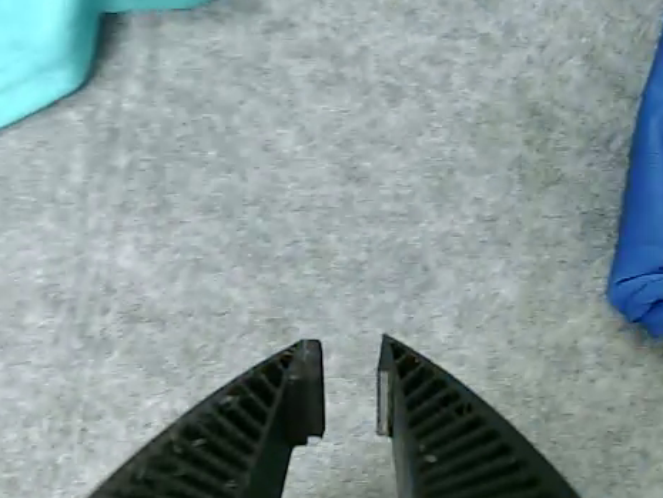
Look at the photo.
At what distance from the camera does the teal shirt near (34, 4) appear in cm? Return JSON.
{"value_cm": 22.7}
Checking: how far is the point at (3, 84) from my camera right now in cm? Return JSON.
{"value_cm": 24.1}
How long would a straight line from the teal shirt near (34, 4) to the point at (3, 84) be in cm? Return JSON.
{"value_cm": 3.3}
